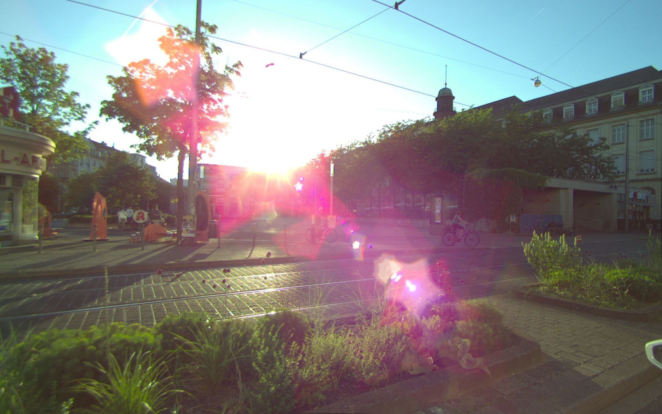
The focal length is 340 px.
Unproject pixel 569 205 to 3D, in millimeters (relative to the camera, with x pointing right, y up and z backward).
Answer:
(27118, 479, -38977)

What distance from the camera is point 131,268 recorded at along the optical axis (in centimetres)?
842

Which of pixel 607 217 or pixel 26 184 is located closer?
pixel 26 184

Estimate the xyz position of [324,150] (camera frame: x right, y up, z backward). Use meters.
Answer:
(-1.48, 9.06, -54.23)

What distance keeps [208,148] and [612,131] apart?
6295cm

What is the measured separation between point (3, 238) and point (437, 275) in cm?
1508

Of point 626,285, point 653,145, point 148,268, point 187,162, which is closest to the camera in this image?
point 626,285

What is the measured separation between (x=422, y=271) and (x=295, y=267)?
3277mm

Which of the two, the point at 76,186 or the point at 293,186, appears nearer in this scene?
the point at 76,186

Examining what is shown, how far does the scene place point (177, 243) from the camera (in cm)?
1407

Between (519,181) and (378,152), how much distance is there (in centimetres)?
1582

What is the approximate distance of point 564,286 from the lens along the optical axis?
592cm

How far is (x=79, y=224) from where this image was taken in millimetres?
28600

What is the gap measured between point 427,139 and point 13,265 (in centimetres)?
3619

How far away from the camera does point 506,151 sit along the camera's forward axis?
40155mm

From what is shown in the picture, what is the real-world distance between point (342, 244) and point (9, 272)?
11128 mm

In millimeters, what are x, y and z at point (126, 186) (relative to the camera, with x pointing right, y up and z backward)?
(-17327, 1849, -28395)

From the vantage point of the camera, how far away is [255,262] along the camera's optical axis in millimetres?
9778

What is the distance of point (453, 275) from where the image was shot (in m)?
8.18

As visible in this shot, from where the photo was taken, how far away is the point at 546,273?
6.17 m

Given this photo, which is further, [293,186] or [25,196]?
[293,186]

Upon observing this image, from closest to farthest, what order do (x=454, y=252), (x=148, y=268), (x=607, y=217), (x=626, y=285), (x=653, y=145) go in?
1. (x=626, y=285)
2. (x=148, y=268)
3. (x=454, y=252)
4. (x=607, y=217)
5. (x=653, y=145)

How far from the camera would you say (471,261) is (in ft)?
34.2
